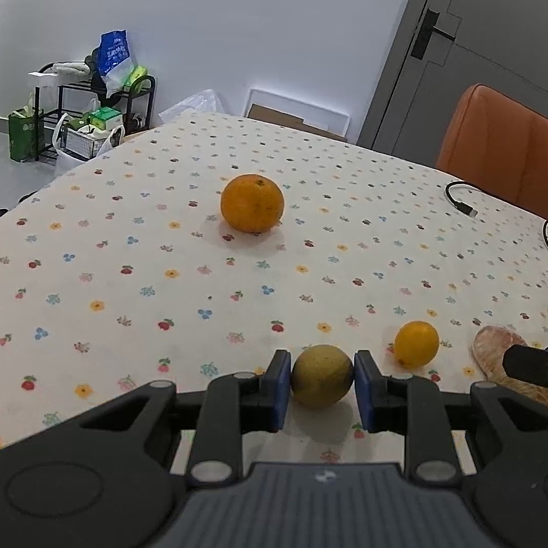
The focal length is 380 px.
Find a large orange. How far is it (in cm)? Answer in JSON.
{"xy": [252, 203], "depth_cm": 23.9}
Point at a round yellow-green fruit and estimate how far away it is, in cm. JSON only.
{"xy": [322, 376], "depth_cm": 13.7}
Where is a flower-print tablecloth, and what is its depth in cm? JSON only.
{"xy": [122, 254], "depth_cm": 19.9}
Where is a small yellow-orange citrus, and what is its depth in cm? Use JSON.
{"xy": [416, 343], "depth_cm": 19.0}
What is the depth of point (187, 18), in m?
1.36
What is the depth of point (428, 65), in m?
1.43
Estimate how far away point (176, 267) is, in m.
0.20
